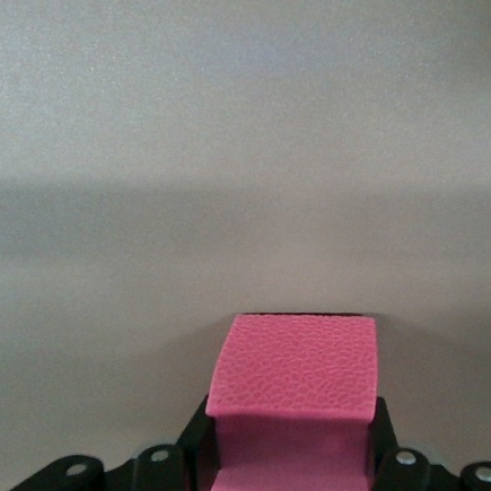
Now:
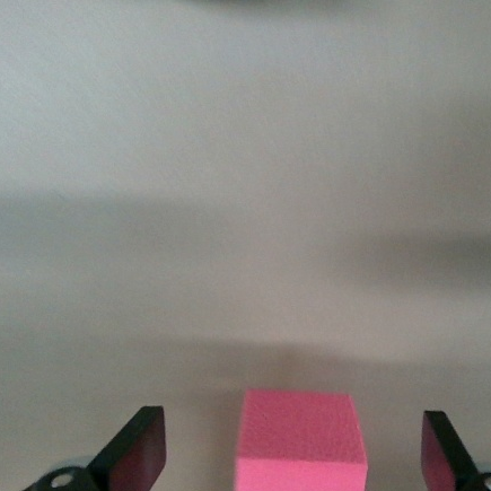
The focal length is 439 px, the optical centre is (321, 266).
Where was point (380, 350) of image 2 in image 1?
[413, 250]
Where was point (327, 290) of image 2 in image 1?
[336, 171]
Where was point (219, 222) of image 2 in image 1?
[179, 84]
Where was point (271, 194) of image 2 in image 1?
[246, 36]
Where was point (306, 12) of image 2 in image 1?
out of view
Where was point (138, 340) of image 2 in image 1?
[93, 258]
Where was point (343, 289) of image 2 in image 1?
[357, 168]
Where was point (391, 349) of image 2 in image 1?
[427, 248]
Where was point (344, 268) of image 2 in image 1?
[356, 137]
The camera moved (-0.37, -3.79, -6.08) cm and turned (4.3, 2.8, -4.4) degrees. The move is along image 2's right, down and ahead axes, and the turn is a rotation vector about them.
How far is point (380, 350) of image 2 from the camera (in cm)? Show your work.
Match in image 1: (413, 250)
Lens distortion: small
With the camera's turn undone = (413, 250) rotated by (-4.3, -2.8, 4.4) degrees = (391, 289)
Shift in y = 289 − 350 = -61 px
Pixels from centre = 289 − 266 = 23 px
Depth = (focal length × move down − pixels from centre × move ahead) / shift = (439 × (-3.79) − 23 × (-6.08)) / (-61) = (-1663.81 − (-139.84)) / (-61) = -1523.97 / (-61) = 25.0 cm
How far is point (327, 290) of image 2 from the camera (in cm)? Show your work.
Match in image 1: (336, 171)
Lens distortion: small
With the camera's turn undone = (336, 171) rotated by (-4.3, -2.8, 4.4) degrees = (320, 206)
Shift in y = 206 − 290 = -84 px
Pixels from centre = 206 − 266 = -60 px
Depth = (focal length × move down − pixels from centre × move ahead) / shift = (439 × (-3.79) − (-60) × (-6.08)) / (-84) = (-1663.81 − 364.8) / (-84) = -2028.61 / (-84) = 24.2 cm
